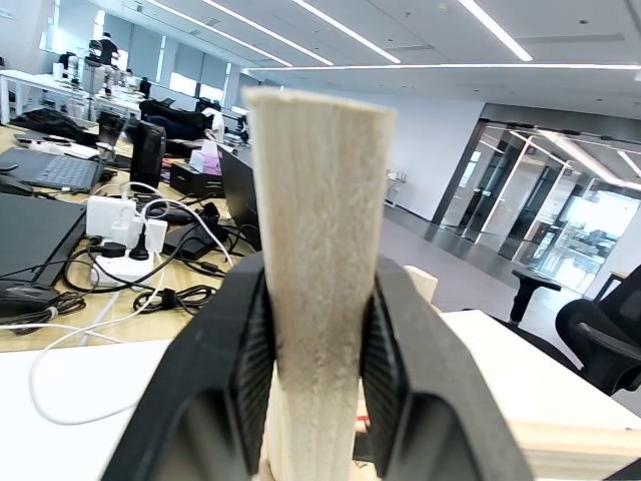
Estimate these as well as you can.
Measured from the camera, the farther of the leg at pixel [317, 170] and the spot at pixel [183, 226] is the spot at pixel [183, 226].
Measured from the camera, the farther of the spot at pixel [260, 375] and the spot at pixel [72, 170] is the spot at pixel [72, 170].
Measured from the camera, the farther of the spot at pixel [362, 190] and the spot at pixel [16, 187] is the spot at pixel [16, 187].
